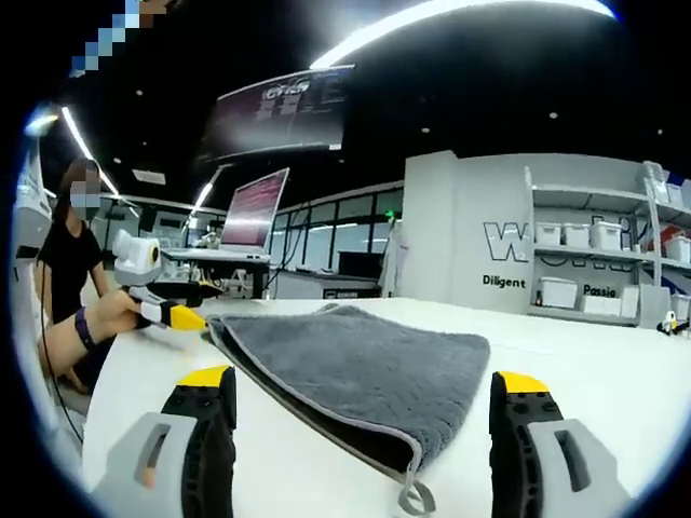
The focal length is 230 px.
- If I'm looking through this camera, how far away is the surface at <463, 222>? In feet, please. Leave out the unit.
= 8.7
- What's the z-distance of the surface at <344, 421> from the camera? In feet, please. Leave out the unit.
= 0.4
- Where along the depth axis is the surface at <525, 246>, counting from the camera? In feet, please. Leave out the unit.
= 7.0
- is the surface at <368, 367> further away than 1.2 ft from cam
Reply YES or NO.
= NO
- What's the 3D distance the surface at <367, 229> to the surface at <344, 421>? In feet, please. Leave out the unit.
= 14.1
- I'd like to know the distance between the surface at <477, 172> and the surface at <463, 222>. In feet, please. Leave out the unit.
= 2.5
